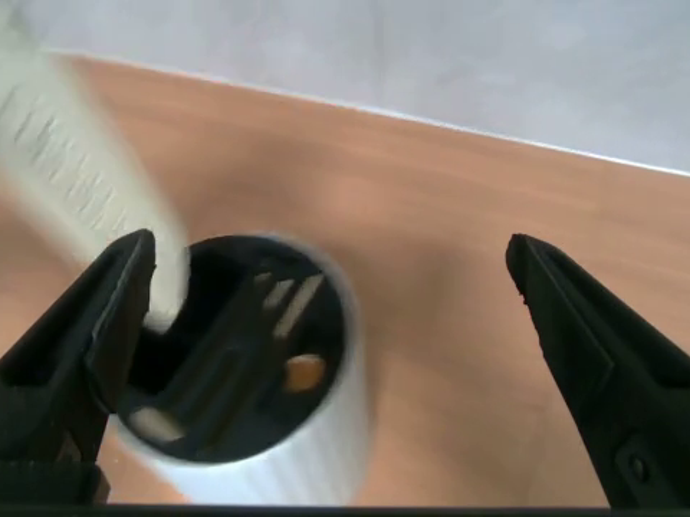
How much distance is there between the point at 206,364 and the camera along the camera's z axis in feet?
0.803

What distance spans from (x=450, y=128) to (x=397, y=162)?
3.56 inches

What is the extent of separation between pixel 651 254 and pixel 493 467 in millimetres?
294

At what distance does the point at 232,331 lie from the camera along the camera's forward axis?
256 millimetres

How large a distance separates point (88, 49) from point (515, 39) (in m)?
0.804

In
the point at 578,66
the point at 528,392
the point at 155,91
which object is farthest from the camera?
the point at 155,91

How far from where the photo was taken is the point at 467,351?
0.459 metres

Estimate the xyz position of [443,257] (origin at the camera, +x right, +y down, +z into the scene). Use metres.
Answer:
(0.107, -0.001, 0.531)

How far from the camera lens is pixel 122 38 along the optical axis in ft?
2.688

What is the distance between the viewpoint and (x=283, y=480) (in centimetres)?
24.0

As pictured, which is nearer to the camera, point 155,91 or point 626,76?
point 626,76

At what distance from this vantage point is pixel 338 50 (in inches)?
25.51

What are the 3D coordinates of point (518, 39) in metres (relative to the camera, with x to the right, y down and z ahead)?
(0.191, -0.244, 0.541)

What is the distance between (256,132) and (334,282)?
0.507 metres

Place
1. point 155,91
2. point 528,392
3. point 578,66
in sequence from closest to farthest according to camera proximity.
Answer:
1. point 528,392
2. point 578,66
3. point 155,91

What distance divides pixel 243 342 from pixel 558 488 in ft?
0.945

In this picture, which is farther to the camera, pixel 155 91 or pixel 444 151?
pixel 155 91

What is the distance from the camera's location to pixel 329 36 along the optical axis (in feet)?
2.095

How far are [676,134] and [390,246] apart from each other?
332mm

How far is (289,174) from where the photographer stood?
64.5 cm

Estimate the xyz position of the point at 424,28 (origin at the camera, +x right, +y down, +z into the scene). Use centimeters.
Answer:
(9.4, -27.8, 57.4)

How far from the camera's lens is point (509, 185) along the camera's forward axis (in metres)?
0.598

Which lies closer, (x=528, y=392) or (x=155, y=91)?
(x=528, y=392)
